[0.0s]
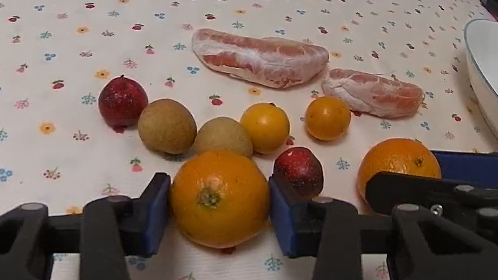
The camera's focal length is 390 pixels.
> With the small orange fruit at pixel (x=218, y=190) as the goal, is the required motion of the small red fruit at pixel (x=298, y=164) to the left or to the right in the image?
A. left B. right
A.
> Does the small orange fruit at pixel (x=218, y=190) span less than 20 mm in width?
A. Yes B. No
B.
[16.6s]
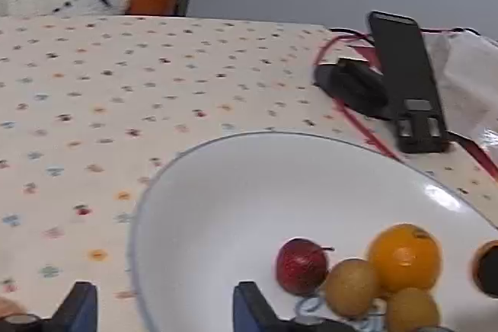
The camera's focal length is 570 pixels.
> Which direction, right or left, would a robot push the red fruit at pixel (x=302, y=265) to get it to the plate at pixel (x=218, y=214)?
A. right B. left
B.
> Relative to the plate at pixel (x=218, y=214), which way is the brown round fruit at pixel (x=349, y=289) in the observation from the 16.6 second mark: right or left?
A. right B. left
A.
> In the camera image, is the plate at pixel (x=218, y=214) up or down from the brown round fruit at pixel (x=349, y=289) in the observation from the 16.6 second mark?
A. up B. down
A.
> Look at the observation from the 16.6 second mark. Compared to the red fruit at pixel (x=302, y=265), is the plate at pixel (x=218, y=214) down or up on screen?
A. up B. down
A.
